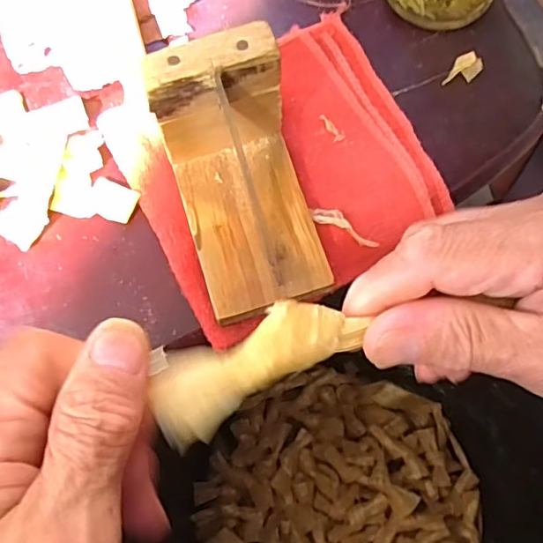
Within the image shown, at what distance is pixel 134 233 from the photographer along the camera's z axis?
30.1 centimetres

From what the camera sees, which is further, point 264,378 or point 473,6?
point 473,6

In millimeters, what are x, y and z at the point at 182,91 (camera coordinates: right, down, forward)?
(-38, -77, 239)

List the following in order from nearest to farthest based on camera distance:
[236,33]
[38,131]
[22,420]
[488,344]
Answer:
[22,420] < [488,344] < [236,33] < [38,131]

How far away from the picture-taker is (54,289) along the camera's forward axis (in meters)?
0.293

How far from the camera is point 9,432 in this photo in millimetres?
147

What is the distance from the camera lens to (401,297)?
0.595ft

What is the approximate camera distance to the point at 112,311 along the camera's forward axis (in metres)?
0.289

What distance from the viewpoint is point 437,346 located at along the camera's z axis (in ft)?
0.580

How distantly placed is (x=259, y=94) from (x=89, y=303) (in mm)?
137

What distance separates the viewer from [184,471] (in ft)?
1.769

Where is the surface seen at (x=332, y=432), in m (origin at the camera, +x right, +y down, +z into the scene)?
(0.060, 0.158, 0.547)

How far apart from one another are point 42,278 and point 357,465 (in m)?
0.376

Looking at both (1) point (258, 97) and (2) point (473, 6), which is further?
(2) point (473, 6)

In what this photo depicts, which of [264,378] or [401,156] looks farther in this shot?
[401,156]

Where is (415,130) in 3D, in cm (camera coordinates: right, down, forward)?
(8.2, -8.0, 31.7)

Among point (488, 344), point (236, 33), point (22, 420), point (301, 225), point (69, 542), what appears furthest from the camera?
point (301, 225)

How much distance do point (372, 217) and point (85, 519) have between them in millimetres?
208

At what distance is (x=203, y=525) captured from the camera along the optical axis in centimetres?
53.7

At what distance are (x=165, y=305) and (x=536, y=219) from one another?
18.5 cm

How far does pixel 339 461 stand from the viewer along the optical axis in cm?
54.3

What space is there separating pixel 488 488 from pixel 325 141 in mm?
417

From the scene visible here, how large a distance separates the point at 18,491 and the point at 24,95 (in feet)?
0.866
